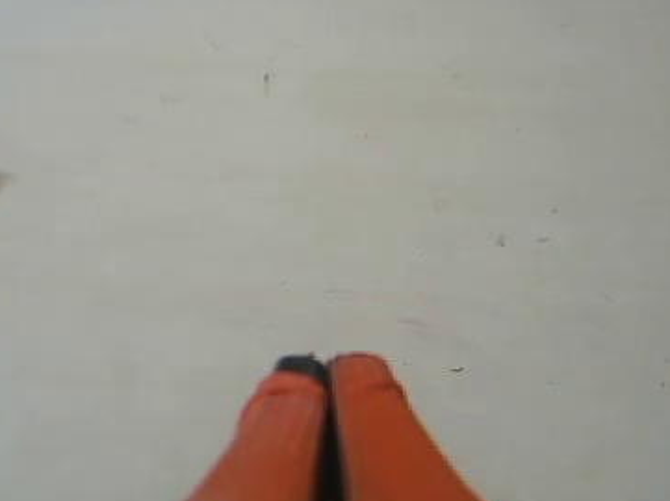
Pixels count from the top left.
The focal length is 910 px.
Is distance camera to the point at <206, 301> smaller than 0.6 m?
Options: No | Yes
Yes
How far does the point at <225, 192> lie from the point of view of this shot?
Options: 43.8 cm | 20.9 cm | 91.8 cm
43.8 cm
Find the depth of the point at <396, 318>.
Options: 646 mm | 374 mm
374 mm
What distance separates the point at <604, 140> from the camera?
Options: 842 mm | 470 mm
470 mm
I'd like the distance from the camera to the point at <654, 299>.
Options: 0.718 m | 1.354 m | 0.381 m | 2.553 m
0.381 m
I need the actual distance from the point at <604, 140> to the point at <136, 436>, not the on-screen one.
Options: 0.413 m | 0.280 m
0.280 m
